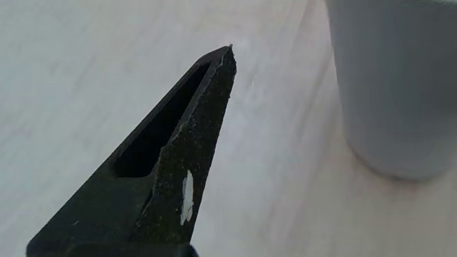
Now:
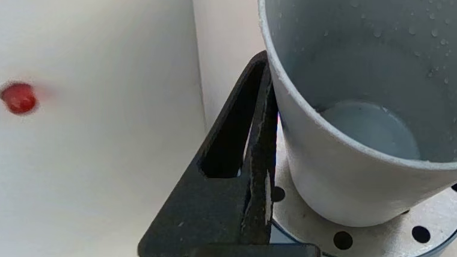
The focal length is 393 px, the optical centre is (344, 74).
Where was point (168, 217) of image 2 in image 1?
on the gripper
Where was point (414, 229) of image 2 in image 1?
out of view
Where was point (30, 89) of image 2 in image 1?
out of view
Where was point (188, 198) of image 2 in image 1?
on the gripper
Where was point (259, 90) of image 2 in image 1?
on the gripper
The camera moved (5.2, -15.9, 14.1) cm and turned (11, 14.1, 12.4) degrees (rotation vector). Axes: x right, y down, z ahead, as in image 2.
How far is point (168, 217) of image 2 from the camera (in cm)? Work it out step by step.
Same point in image 1: it moves with the camera, so can't triangulate
Estimated depth ≈ 7.3 cm
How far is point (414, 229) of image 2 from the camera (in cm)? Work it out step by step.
Same point in image 1: out of view, so can't triangulate
Estimated depth ≈ 16.4 cm
